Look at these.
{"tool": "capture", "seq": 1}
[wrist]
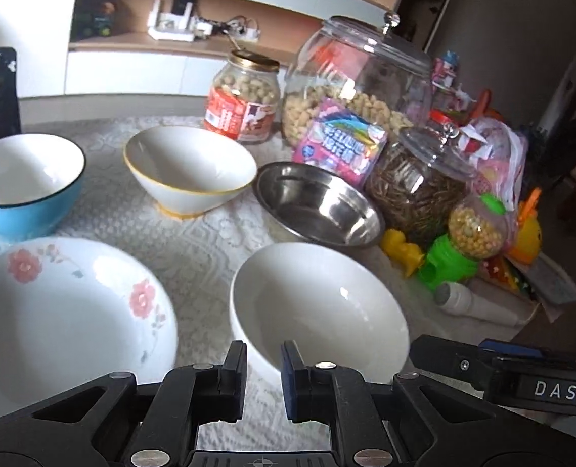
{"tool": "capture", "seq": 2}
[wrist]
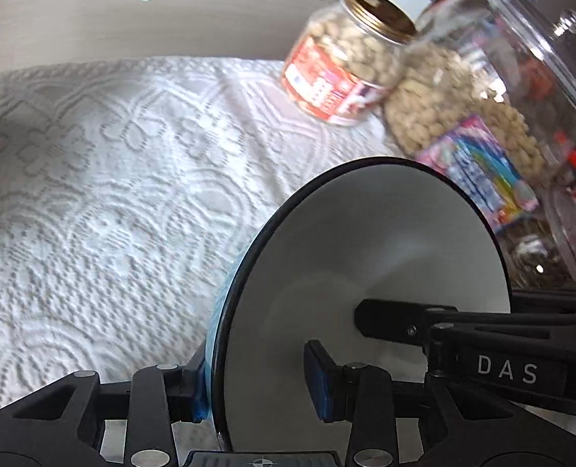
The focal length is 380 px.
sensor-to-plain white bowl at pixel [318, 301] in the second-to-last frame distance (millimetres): 378
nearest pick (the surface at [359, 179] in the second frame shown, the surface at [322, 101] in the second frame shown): surface at [359, 179] in the second frame shown
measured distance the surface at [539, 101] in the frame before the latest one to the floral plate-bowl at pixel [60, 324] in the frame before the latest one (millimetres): 5064
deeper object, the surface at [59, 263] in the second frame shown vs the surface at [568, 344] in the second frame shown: surface at [59, 263] in the second frame shown
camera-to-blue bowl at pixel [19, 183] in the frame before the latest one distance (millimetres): 345
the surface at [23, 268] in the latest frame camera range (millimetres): 222
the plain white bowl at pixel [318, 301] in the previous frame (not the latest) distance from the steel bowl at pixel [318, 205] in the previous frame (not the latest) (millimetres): 182
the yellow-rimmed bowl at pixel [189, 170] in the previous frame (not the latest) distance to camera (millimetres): 475
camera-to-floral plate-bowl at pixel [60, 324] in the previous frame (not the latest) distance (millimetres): 268
